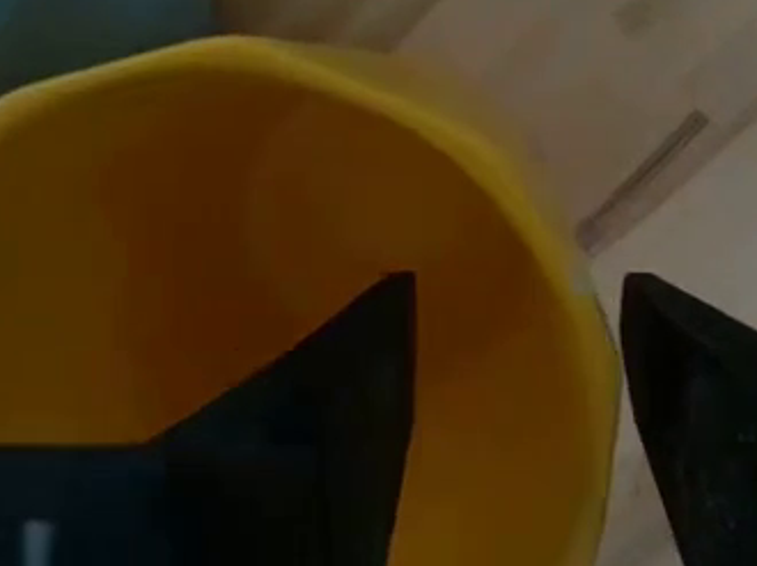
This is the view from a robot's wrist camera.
Which way must the yellow-orange mug at x=184, y=269 move to be centred horizontally in the photo, right or left?
[A] right
[B] left
A
In the direction the gripper is pointing, would moving 6 cm take the fingertips beyond the yellow-orange mug at x=184, y=269?
[A] No
[B] Yes
B
